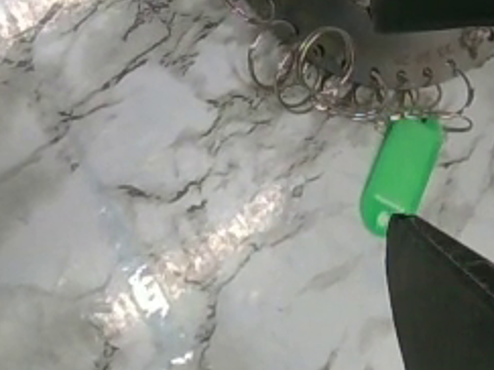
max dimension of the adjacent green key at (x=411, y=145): 4.3 centimetres.
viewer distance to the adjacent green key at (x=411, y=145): 27.9 centimetres.
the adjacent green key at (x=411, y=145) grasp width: 2.0 centimetres.
